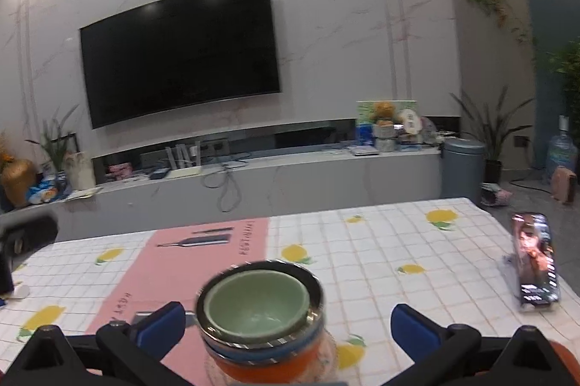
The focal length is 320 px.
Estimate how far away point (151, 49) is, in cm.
148.5
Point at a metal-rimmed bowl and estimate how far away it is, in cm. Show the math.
Pixel: (316, 290)
Opposite edges: (195, 314), (322, 296)
Apparent span = √((322 - 195)² + (314 - 296)²) = 128 px
True span ≈ 12.0 cm
Depth = focal length × true span / apparent span = 320 × 12.0 / 128 = 30.0 cm
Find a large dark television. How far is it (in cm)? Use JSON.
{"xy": [183, 49], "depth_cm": 150.3}
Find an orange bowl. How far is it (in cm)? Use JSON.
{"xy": [269, 369], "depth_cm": 26.0}
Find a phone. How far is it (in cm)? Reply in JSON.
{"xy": [534, 262], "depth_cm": 37.0}
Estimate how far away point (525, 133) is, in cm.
185.0
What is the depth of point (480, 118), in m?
1.769
